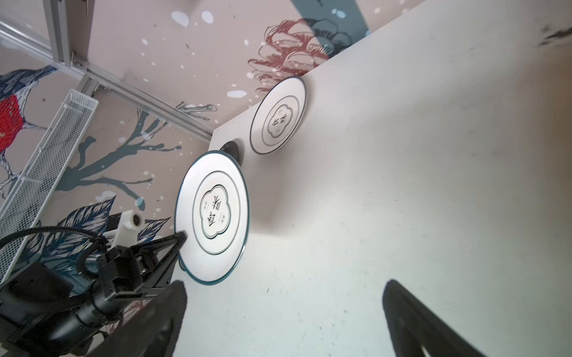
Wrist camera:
the black quatrefoil emblem near <213, 216> fingertip range - 238 mm
